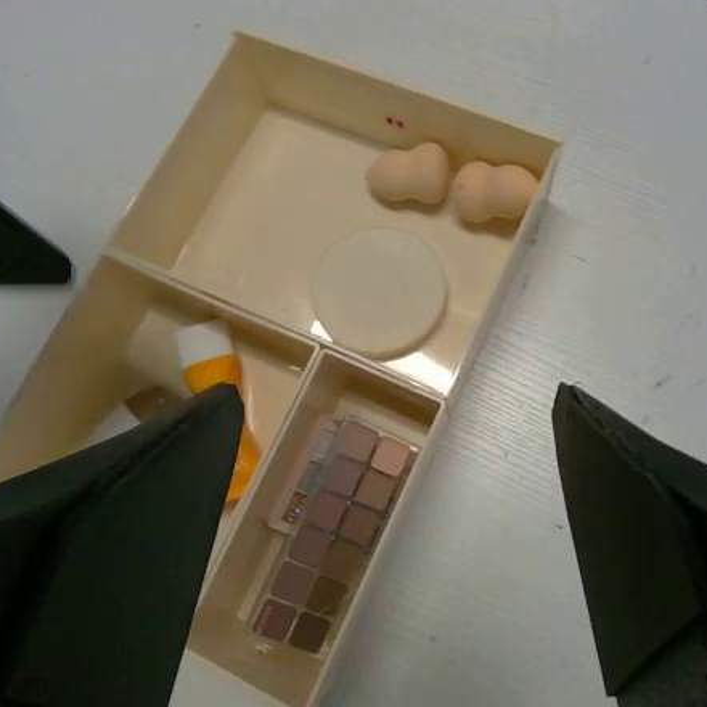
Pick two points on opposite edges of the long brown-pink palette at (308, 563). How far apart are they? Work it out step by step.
True size: about 12.7 cm
Edge pixels: (273, 642), (371, 427)
Size in the image = sqrt((371 - 273)^2 + (642 - 427)^2) = 236 px
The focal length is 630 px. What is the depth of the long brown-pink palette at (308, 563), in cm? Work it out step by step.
Distance = focal length * true size / size in the image = 630 * 12.7 / 236 = 33.9 cm
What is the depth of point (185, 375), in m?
0.391
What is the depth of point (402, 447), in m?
0.369
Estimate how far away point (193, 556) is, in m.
0.122
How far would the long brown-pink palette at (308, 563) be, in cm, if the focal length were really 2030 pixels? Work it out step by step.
Distance = focal length * true size / size in the image = 2030 * 12.7 / 236 = 109.2 cm
